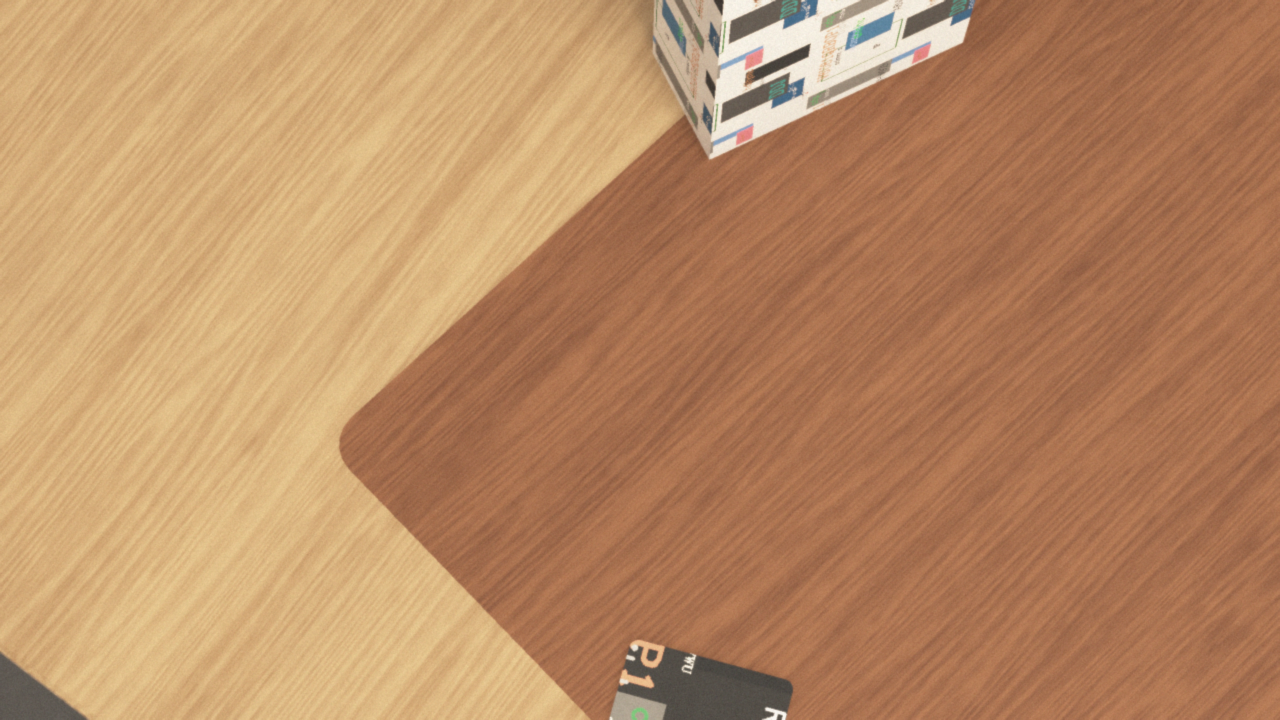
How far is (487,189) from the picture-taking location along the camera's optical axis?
960 millimetres

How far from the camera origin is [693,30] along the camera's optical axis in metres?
0.893

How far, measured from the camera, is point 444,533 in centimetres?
92.6

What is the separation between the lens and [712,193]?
0.960 metres

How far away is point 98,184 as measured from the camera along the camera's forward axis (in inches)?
37.76

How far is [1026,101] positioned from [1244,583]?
0.178 m

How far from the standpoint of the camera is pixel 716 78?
2.929ft

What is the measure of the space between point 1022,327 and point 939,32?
102mm

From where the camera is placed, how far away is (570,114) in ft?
3.175

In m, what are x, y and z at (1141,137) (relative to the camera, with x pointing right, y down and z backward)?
(0.169, -0.075, -0.967)

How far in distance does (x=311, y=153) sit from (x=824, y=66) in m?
0.175

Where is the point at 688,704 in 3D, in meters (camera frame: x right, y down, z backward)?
(0.015, 0.109, -0.910)

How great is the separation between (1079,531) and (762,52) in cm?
18.8

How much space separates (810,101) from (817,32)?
0.061 metres

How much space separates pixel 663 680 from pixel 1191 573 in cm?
17.4

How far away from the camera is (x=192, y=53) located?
0.973 m

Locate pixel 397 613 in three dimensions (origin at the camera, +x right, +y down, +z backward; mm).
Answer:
(-78, 81, -919)

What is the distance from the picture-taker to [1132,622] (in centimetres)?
92.0
